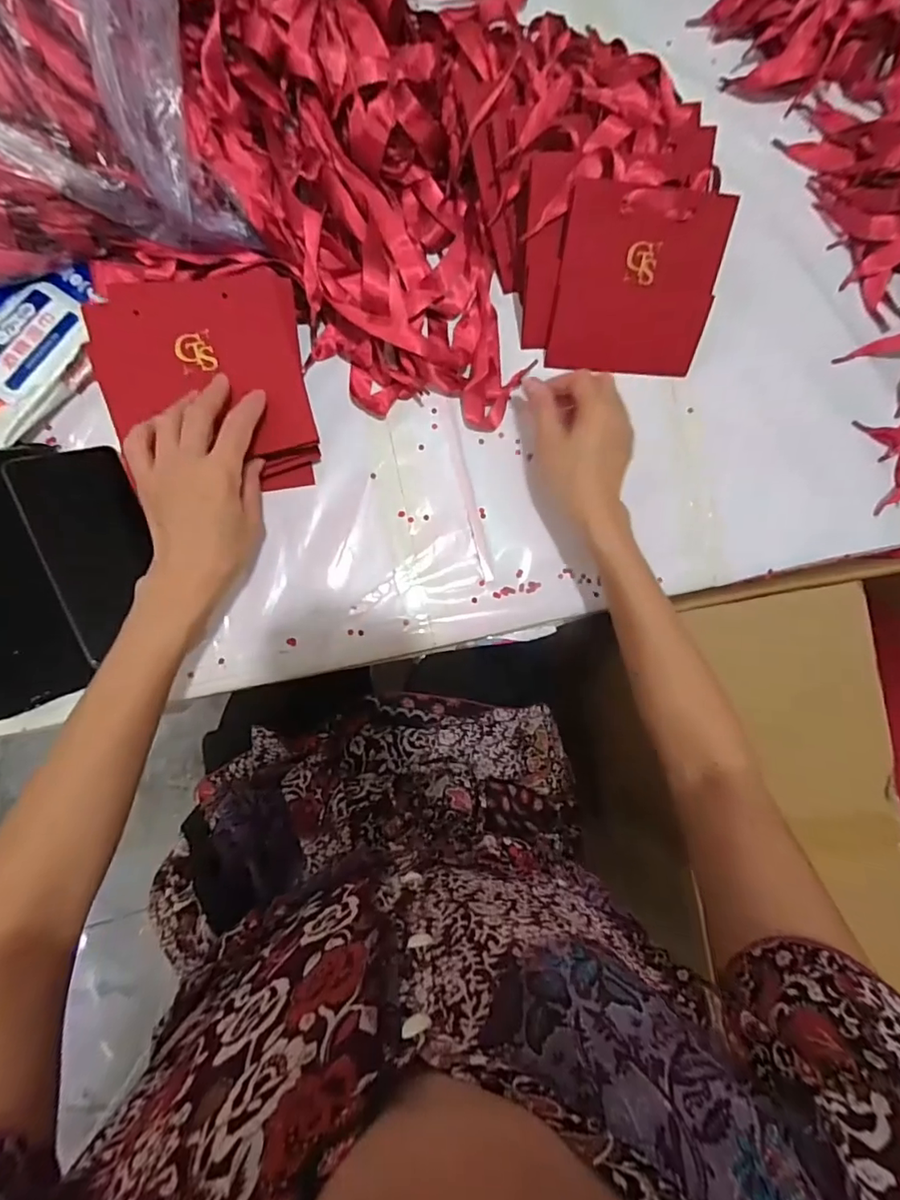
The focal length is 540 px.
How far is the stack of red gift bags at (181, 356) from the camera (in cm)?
42.5
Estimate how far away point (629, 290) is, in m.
0.46
